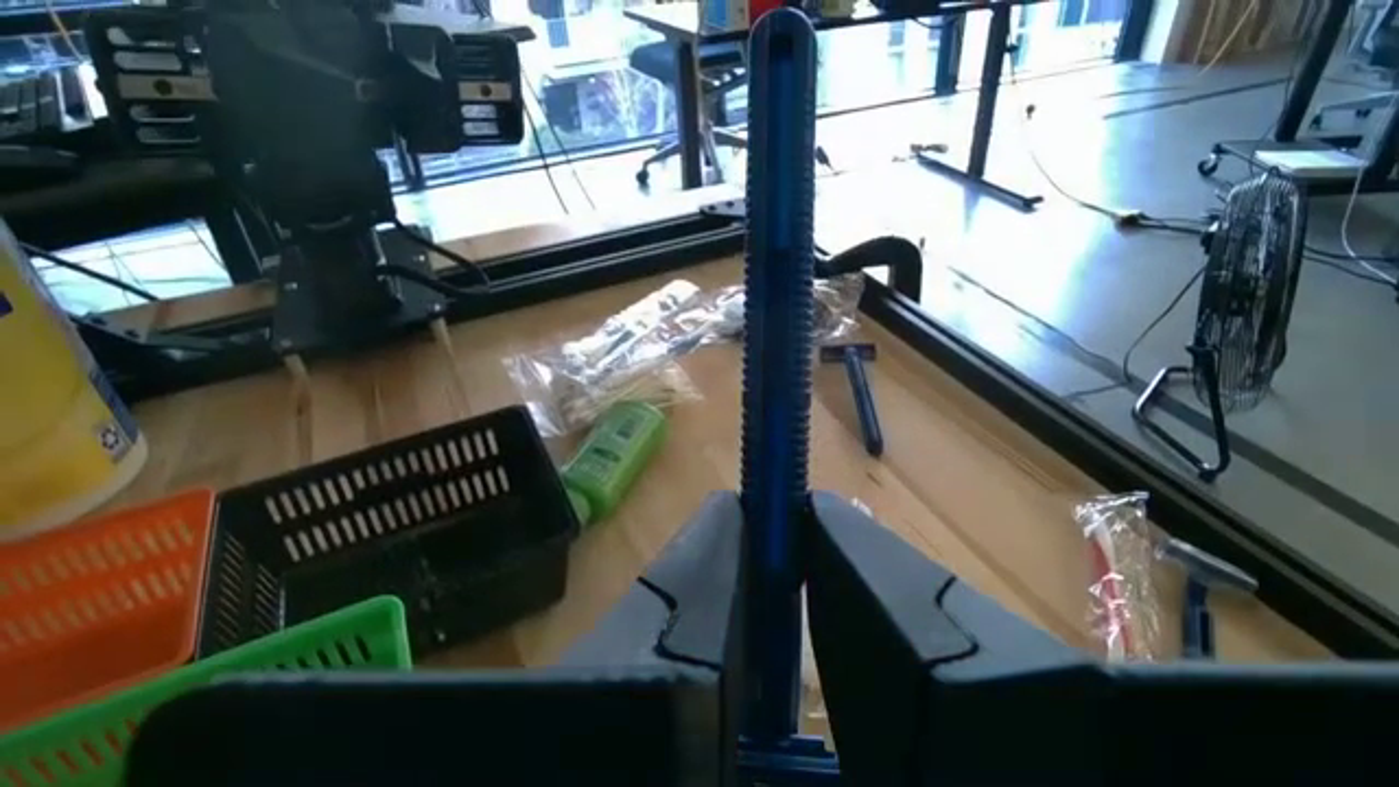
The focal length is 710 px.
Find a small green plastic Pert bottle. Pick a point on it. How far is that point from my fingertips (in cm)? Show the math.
Where the fingertips would meet: pixel (783, 514), depth ≈ 10.9 cm
Small green plastic Pert bottle: pixel (600, 473), depth ≈ 38.8 cm
Forward = object depth - fingertip depth = 38.8 - 10.9 = 27.9 cm
Right of the fingertips ≈ -7.3 cm
Down from the fingertips ≈ 2.5 cm
Straight-line distance = sqrt(forward^2 + right^2 + down^2) = sqrt(27.9^2 + (-7.3)^2 + 2.5^2) = 28.9 cm
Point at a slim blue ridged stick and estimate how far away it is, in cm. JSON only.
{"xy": [779, 263], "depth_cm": 9.6}
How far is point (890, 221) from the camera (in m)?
2.904
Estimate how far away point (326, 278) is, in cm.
52.4
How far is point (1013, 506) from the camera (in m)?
0.380
